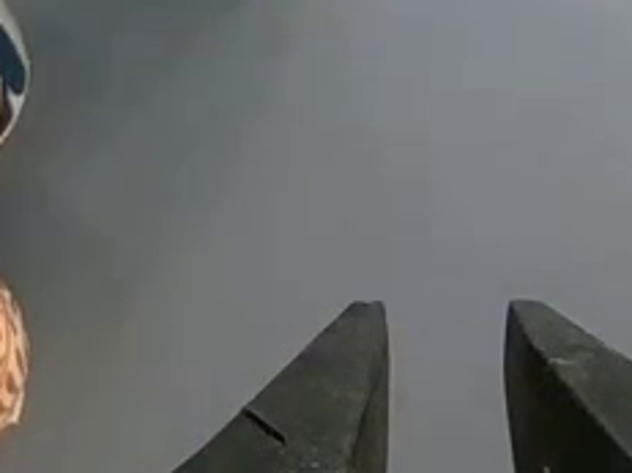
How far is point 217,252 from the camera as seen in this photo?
0.265 meters

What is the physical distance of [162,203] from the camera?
0.895ft

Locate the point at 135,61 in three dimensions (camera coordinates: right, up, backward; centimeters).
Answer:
(-5.7, 5.6, -28.7)

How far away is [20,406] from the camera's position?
26.7 centimetres

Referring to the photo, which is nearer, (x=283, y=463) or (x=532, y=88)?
(x=283, y=463)

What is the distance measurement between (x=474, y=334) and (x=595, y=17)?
4.06 inches

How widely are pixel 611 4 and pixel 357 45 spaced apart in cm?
7.9

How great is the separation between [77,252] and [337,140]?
0.086m

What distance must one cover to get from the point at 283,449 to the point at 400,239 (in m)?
0.188

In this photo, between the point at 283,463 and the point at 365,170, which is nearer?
the point at 283,463

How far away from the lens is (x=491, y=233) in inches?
9.84

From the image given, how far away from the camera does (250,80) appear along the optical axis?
277mm

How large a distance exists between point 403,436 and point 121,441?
0.080m

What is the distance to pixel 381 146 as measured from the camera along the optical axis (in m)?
0.263

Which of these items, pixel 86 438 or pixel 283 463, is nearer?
pixel 283 463

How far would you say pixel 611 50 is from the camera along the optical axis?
256 millimetres

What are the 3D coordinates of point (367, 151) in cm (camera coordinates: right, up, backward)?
(1.6, 2.6, -26.4)

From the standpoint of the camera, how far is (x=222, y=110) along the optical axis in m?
0.277

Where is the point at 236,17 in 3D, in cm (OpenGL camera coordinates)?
(-2.5, 7.0, -28.4)

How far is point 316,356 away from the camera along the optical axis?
0.088 metres

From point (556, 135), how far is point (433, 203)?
0.136 feet
